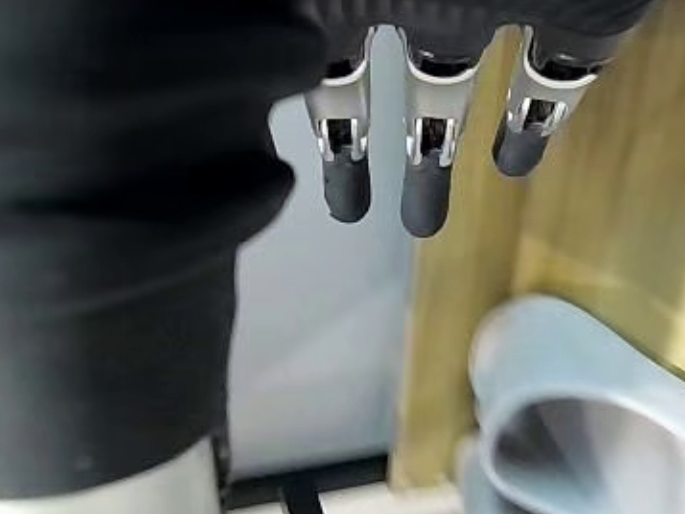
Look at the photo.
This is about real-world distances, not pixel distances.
distance the spot at pixel <2, 263> to the spot at pixel <651, 221>: 30.4cm
distance the spot at pixel <453, 344> to the spot at pixel <325, 116>: 29.9cm
distance the spot at pixel <146, 468> to the spot at pixel <340, 43>: 5.1cm
distance from camera to the spot at pixel <340, 43>: 7.0cm
deeper of the spot at pixel <453, 344> and the spot at pixel <146, 468>: The spot at pixel <453, 344>
camera depth of the spot at pixel <325, 116>: 13.3cm
